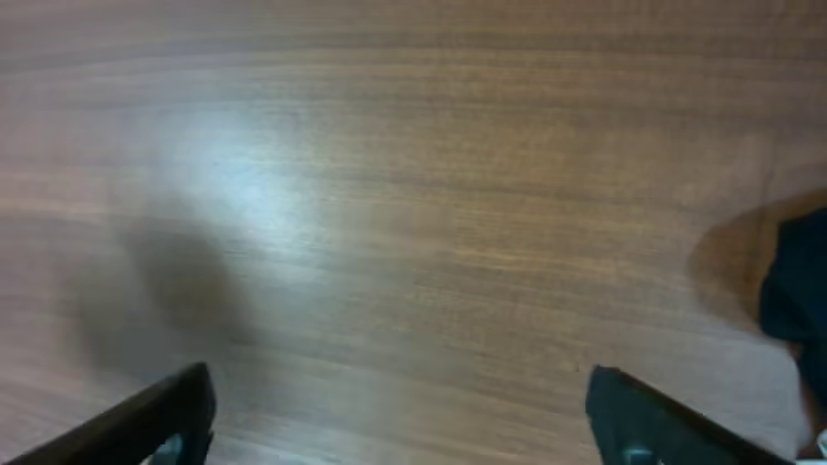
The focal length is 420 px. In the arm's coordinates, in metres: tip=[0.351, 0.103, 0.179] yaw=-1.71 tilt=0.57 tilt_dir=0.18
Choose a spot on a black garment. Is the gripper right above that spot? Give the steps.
Black garment: at (794, 288)
Spot straight below the gripper: (466, 314)
Error right in the image ≈ 0.164 m
Error up in the image ≈ 0.020 m
Image right, in the arm's axes = (cos(yaw), sin(yaw)) = (cos(-1.71), sin(-1.71)) = (-0.139, -0.990)
Image up, in the arm's axes = (-sin(yaw), cos(yaw)) = (0.990, -0.139)
Move = error right × image right + error up × image up = 0.164 × (-0.139, -0.990) + 0.020 × (0.990, -0.139) = (-0.003, -0.165) m
Goal = tip + move = (0.351, 0.103) + (-0.003, -0.165) = (0.348, -0.062) m
Distance to move = √((-0.003)² + (-0.165)²) = 0.165 m
Lined up (within 0.02 m)? 0.165 ≥ 0.02, so no
